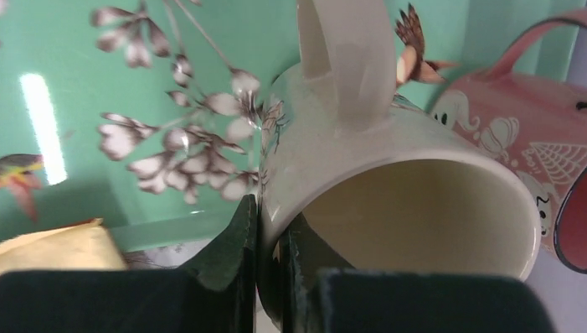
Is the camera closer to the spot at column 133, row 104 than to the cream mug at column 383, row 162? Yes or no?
no
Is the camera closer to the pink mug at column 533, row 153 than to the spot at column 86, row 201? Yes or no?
yes
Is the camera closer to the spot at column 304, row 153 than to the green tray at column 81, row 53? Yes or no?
yes
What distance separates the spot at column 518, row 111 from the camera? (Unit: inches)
7.9 in
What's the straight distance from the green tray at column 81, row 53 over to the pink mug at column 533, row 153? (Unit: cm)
24.8 cm
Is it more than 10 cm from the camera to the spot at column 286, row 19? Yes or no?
yes
